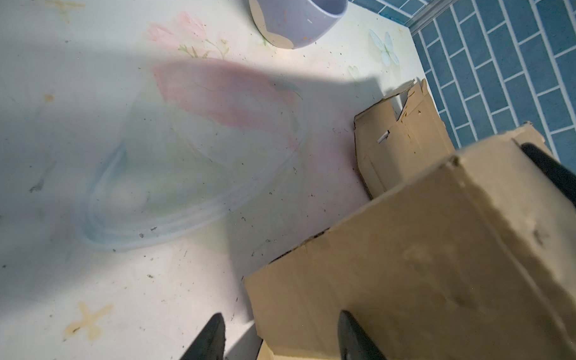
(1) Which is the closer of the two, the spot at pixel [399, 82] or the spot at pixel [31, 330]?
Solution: spot at pixel [31, 330]
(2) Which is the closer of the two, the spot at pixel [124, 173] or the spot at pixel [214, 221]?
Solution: spot at pixel [124, 173]
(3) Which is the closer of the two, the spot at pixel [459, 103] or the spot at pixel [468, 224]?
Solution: spot at pixel [468, 224]
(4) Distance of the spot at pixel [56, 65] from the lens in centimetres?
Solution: 15.6
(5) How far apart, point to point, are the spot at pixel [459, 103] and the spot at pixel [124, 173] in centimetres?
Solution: 85.9
